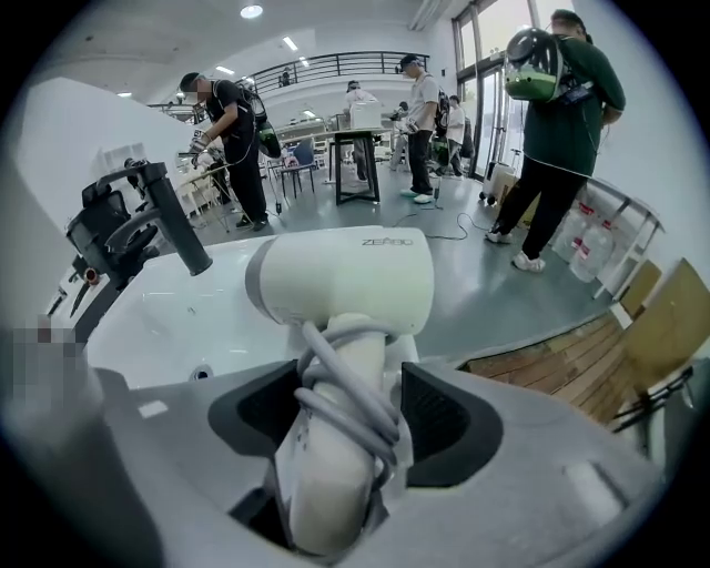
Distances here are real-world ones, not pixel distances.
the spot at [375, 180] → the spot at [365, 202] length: 0.9 ft.
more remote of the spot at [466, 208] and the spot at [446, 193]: The spot at [446, 193].
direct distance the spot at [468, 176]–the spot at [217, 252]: 14.9 ft.
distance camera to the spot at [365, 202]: 5.8 ft.
